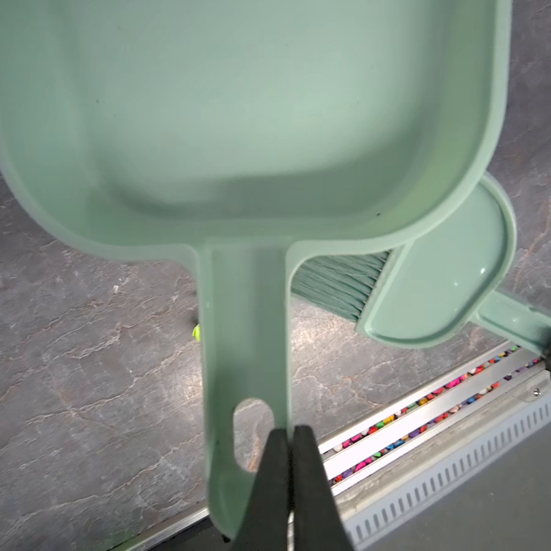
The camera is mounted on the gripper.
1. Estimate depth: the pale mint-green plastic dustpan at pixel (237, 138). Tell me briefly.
Estimated at 11.6 centimetres.
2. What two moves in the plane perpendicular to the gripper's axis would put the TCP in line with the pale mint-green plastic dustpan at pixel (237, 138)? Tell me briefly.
Just 1.6 centimetres to the left and 7.7 centimetres up.
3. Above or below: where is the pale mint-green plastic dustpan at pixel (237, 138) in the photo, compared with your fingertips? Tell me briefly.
In the photo, the pale mint-green plastic dustpan at pixel (237, 138) is above the fingertips.
